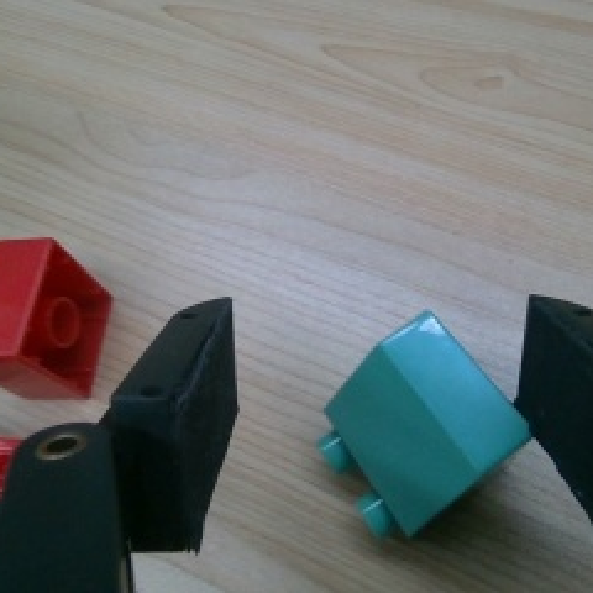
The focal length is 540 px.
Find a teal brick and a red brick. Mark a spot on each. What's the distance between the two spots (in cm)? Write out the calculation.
Teal brick: pixel (426, 423), depth ≈ 10.2 cm
Red brick: pixel (28, 317), depth ≈ 12.1 cm
Gap in the image plane ≈ 8.9 cm
Depth gap = 12.1 - 10.2 = 1.9 cm
Straight-line distance = √(gap in the image plane² + depth gap²) = √(8.9² + 1.9²) = 9.1 cm
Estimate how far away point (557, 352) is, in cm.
8.6
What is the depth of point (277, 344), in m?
0.144
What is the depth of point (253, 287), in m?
0.153
